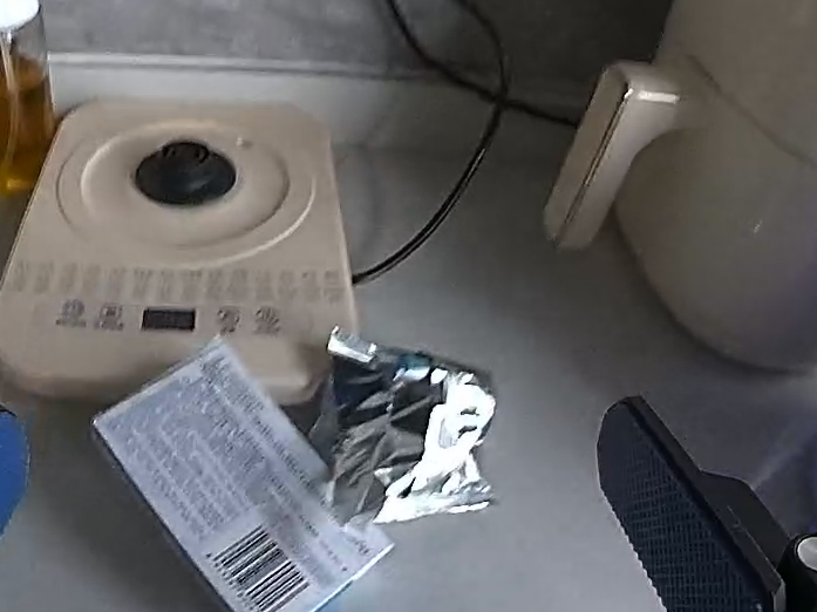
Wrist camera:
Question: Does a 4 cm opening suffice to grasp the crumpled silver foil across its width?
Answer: No.

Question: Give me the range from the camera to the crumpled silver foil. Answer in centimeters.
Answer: 27.2 cm.

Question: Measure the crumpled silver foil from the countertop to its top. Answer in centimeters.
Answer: 4.8 cm.

